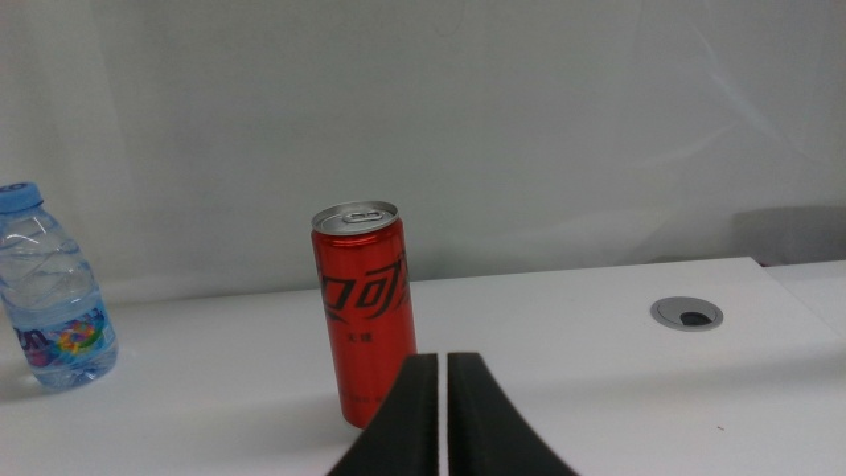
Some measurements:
Which is closest to the gripper fingers — the red soda can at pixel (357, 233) or the round grey grommet? Use a full sentence.
Of the red soda can and the round grey grommet, the one closer to the gripper's fingertips is the red soda can.

Compute the distance along the gripper's forward axis from the finger tips to the blue-capped bottle. Use a full sentence.
The axial distance from the jaws to the blue-capped bottle is 305 millimeters.

Relative to the hand, does the blue-capped bottle fall on the left or right? Use a full sentence.
Relative to the gripper, the blue-capped bottle is on the left.

